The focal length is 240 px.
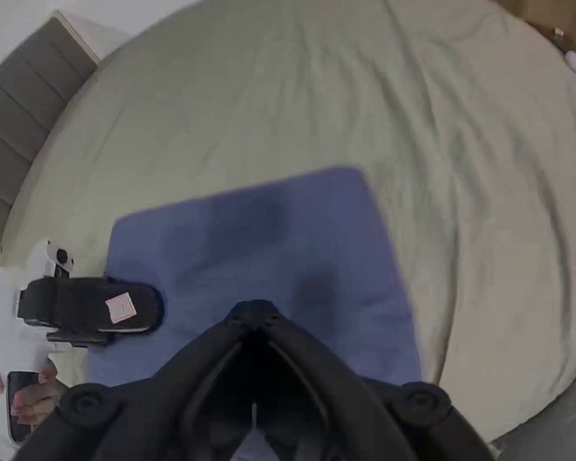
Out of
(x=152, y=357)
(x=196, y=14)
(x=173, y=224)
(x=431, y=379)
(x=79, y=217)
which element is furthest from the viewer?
(x=196, y=14)

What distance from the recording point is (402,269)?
0.513 feet

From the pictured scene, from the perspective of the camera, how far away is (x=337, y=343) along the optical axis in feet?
0.480

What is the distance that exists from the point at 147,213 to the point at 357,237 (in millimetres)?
205

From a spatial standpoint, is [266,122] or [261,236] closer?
[261,236]

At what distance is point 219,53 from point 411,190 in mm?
376

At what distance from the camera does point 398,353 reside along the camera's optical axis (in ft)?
0.443

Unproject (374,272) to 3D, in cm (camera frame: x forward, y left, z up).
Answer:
(15.8, -5.9, -2.9)

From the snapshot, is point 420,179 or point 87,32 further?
point 87,32

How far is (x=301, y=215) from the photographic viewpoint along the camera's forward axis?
0.186 meters

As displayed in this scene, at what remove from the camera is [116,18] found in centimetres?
56.0

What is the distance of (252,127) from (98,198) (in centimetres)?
23.5

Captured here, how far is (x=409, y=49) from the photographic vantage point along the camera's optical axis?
23.3 cm

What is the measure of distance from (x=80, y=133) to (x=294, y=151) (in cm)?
51.6

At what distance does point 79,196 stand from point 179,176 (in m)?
0.215

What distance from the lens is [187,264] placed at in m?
0.191

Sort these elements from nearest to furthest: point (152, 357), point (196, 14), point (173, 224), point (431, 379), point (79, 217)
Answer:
1. point (431, 379)
2. point (152, 357)
3. point (173, 224)
4. point (79, 217)
5. point (196, 14)

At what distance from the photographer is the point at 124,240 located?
0.219m

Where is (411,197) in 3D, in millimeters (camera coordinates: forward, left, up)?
(173, -97, 23)

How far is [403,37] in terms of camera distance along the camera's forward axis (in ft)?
0.801

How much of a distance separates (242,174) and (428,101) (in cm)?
20.4

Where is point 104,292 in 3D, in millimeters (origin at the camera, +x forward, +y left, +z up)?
(162, 153, -58)

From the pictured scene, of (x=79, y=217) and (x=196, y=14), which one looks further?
(x=196, y=14)
